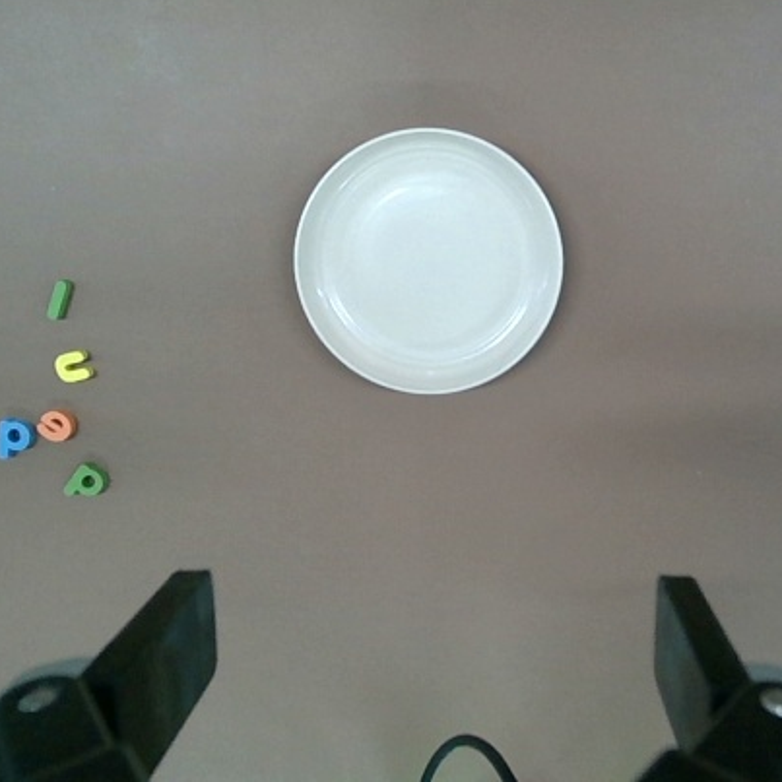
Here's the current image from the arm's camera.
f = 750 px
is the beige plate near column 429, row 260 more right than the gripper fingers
no

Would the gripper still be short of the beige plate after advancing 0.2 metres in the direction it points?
yes

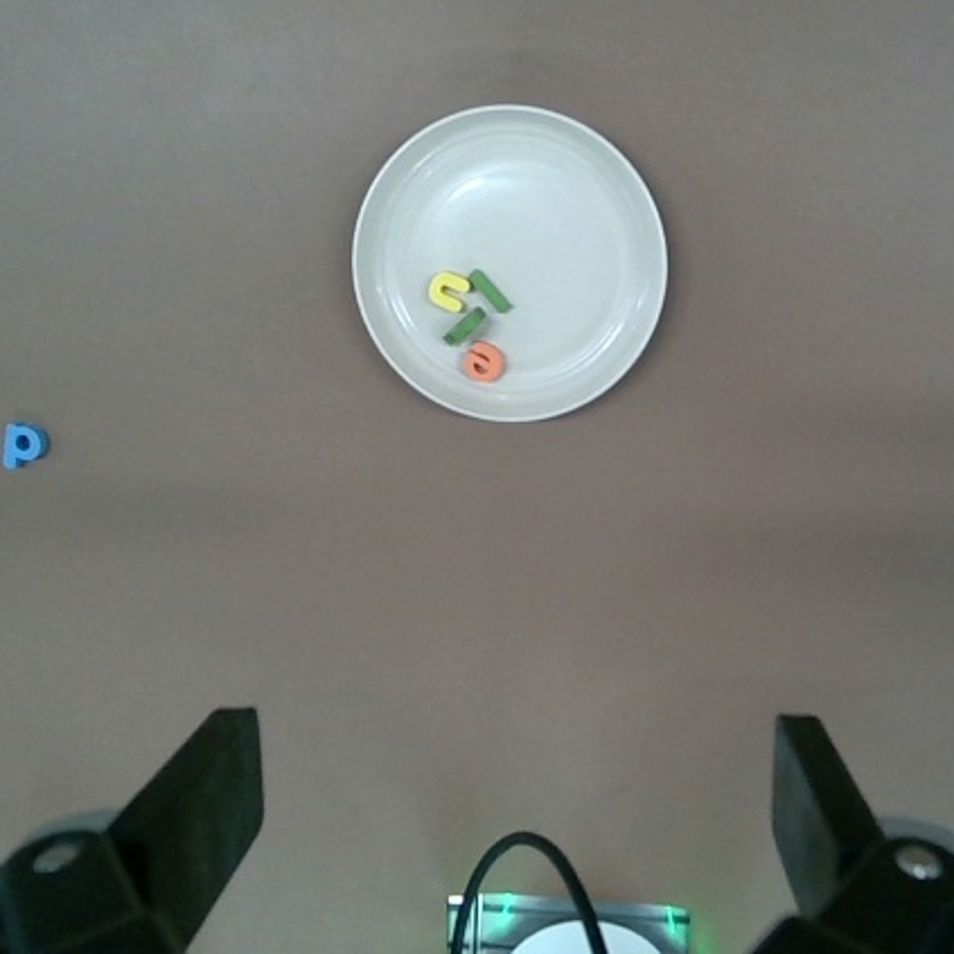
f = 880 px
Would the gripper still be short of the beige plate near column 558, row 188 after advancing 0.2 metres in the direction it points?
yes

